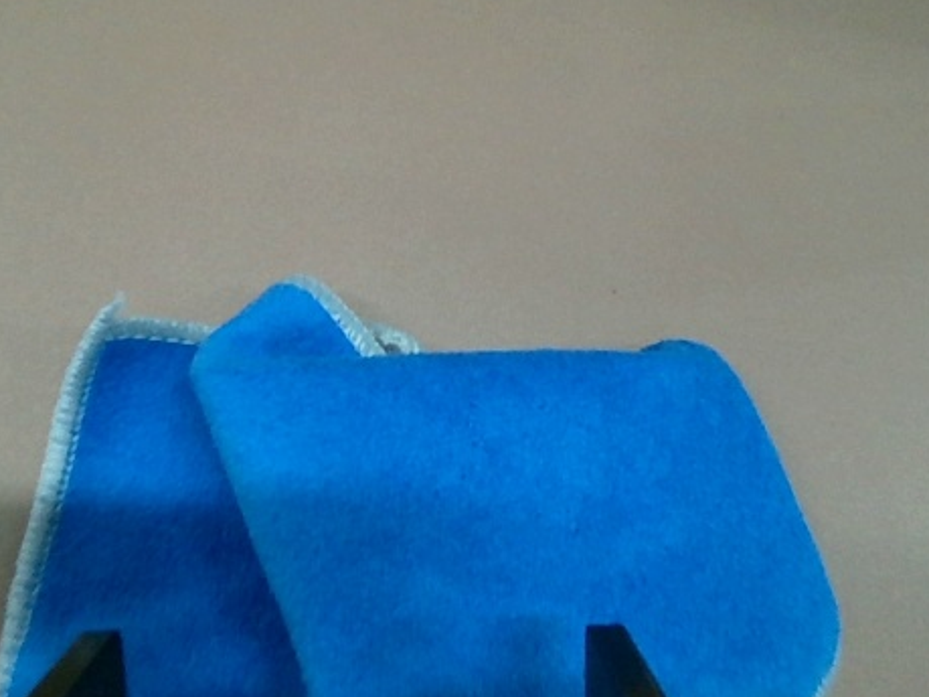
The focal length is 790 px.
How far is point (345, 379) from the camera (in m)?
0.17
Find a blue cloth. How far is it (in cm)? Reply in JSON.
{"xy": [353, 552], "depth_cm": 15.7}
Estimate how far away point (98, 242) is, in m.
0.21
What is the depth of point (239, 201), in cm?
21.9
